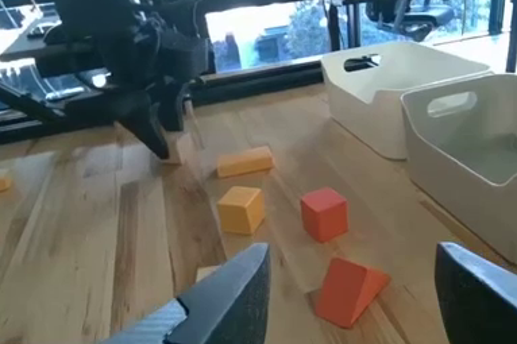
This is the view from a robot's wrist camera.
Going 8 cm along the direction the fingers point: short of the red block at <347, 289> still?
Yes

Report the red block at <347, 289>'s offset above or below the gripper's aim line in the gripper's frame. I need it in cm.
Down 10.9 cm

